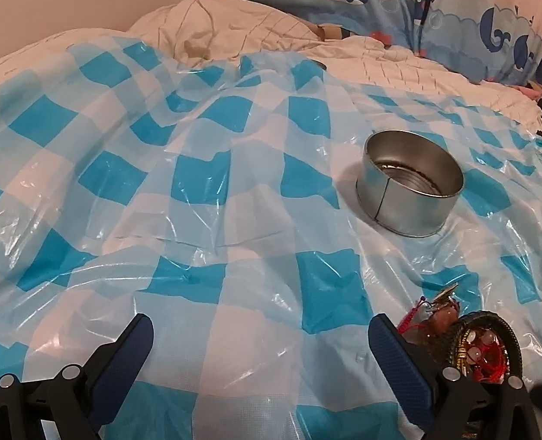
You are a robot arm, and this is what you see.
Camera-to-pixel (329,335) range? (Unit: inches)

It's 5.5 in away.

How far away does pixel (365,192) sit from the point where this was shot? (Unit: inches)

It's 8.9 in away.

In terms of depth, which comes first from the camera: pixel (316,159) or pixel (332,305)?

The closer one is pixel (332,305).

distance pixel (290,346) and pixel (333,100)
(Unit: inches)

About 11.6 in apart.

How far is pixel (181,17) from me, looking through this camera? (Unit: inches)

It's 21.6 in away.

Could you check which is nearer to the camera, pixel (333,100) or pixel (290,346)?

Looks like pixel (290,346).

how far between pixel (365,192) and pixel (332,305)
(Unit: inches)

I'd say 4.4 in.

How far is pixel (329,335) away from pixel (181,17)? (Unit: inches)

Straight line: 31.4 in.

